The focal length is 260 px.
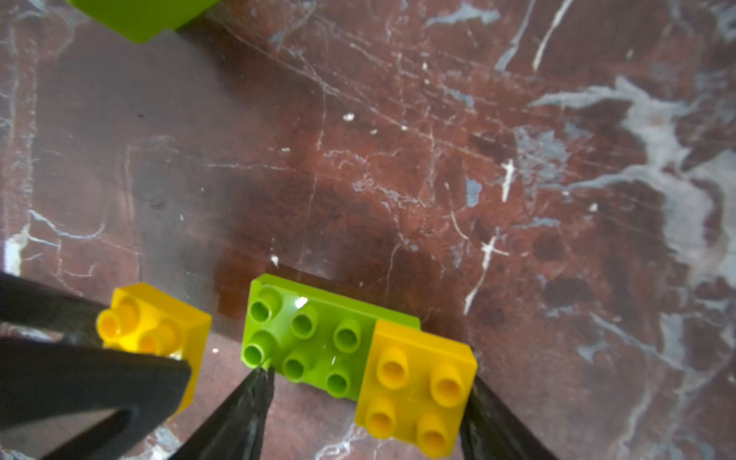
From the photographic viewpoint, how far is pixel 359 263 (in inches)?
3.87

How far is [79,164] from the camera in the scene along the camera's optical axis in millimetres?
115

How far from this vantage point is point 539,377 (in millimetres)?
92

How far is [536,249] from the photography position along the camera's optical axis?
0.087 meters

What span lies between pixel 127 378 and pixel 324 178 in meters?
0.075

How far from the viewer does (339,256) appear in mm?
99

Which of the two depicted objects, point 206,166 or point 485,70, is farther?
point 206,166

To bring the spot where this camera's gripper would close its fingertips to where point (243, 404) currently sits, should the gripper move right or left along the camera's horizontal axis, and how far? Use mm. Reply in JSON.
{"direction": "left", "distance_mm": 35}

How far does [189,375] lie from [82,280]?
93mm

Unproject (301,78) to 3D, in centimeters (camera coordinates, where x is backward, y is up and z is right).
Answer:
(-9.4, 5.2, -2.1)

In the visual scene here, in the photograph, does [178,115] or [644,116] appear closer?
[644,116]

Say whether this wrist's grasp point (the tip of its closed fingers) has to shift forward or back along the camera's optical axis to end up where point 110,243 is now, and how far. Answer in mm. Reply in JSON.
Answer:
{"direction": "forward", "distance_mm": 22}

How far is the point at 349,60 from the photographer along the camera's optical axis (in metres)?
0.091

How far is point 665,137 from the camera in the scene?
78mm

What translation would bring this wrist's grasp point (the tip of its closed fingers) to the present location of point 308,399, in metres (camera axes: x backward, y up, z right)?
(-0.013, -0.015, -0.023)

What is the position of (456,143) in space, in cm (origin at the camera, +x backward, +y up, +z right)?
(-8.8, 2.8, 3.3)

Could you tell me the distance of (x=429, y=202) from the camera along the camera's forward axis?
92mm

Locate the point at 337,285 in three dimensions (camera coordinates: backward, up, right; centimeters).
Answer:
(-10.1, -2.0, -0.9)

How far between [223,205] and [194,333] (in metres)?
0.046

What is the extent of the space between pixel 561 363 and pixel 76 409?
0.134m

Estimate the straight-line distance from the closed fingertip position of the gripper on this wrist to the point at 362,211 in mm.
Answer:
57

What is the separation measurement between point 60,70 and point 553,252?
20.9cm

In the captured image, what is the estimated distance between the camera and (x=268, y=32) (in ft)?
0.310

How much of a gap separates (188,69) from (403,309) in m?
0.121
